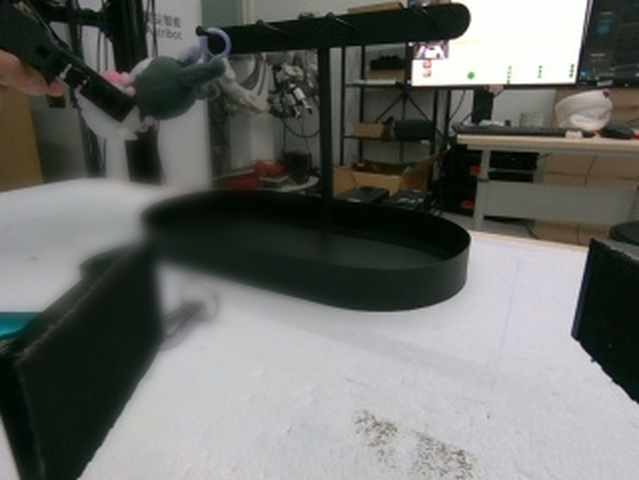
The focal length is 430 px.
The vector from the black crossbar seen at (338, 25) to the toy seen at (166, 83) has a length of 158 mm.
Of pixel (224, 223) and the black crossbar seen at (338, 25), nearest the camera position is the black crossbar seen at (338, 25).
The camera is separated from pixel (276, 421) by 191 mm.
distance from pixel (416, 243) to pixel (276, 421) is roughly 252 mm
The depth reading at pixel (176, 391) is 209 mm.
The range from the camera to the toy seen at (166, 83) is 384 mm.
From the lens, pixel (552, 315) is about 282 mm away.
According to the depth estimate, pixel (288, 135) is 3595 mm from the camera.
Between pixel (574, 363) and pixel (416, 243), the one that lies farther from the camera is pixel (416, 243).
